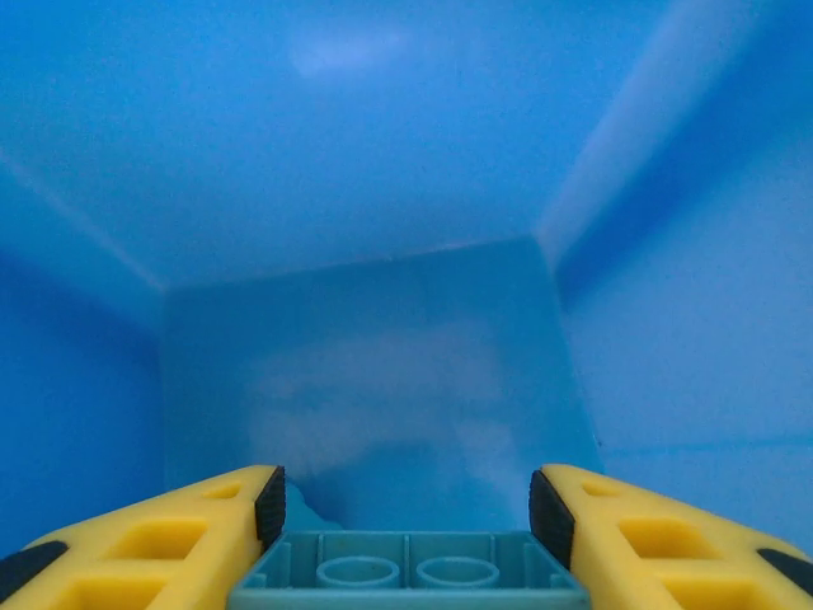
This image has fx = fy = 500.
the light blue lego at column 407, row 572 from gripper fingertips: 0.6 in
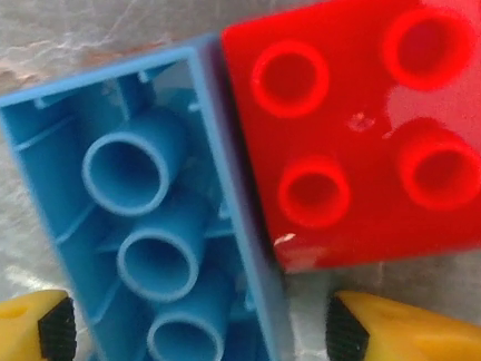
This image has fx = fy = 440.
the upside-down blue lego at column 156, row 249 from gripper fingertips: 1.0 in
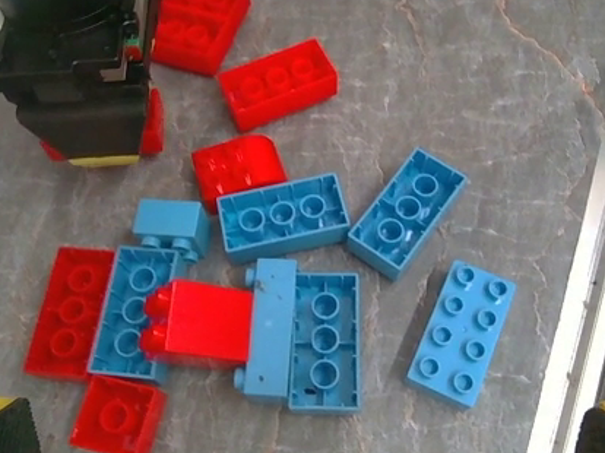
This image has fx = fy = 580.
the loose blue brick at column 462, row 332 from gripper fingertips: 7.5 in
